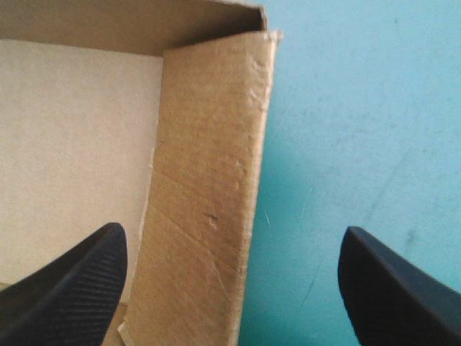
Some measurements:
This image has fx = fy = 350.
The gripper must shift which way to line up with the box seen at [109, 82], left or right? left
Going 0.07 metres along the direction the fingers point: short of the box still? Answer yes or no. yes
up/down in my cam frame to face the box up
